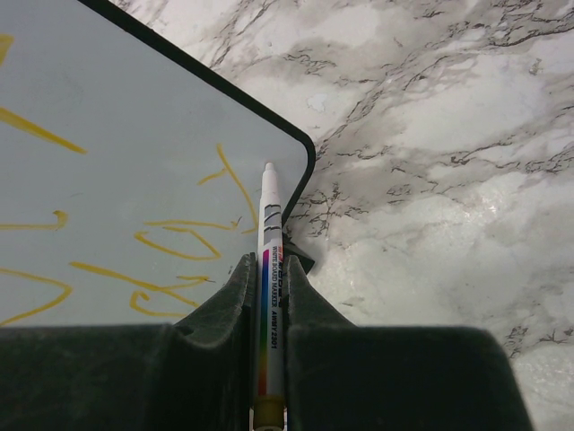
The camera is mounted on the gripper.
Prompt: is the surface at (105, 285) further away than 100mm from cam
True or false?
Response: true

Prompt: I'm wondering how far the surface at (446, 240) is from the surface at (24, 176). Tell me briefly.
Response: Looks like 200mm.

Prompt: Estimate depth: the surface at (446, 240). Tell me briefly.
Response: Roughly 196mm.

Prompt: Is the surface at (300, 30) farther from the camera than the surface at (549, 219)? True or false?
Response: true

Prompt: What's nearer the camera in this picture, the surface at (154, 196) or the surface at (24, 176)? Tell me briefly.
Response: That's the surface at (24, 176).

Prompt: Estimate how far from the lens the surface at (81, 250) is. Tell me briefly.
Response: It's roughly 153mm from the lens.

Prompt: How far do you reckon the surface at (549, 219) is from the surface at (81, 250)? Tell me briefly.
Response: I get 225mm.

